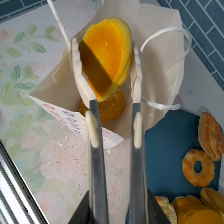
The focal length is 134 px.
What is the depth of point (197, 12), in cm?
46.4
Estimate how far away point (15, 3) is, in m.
0.46
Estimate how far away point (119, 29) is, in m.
0.13
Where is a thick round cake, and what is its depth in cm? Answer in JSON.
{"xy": [106, 54], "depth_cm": 13.2}
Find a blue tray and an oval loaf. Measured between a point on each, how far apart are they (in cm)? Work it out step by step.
Blue tray: at (167, 159), depth ≈ 42.6 cm
Oval loaf: at (211, 136), depth ≈ 40.8 cm
Offset across the image ≈ 14.4 cm
Depth offset = 42.6 − 40.8 = 1.8 cm
Straight-line distance = √(offset across the image² + depth offset²) = √(14.4² + 1.8²) = 14.5 cm
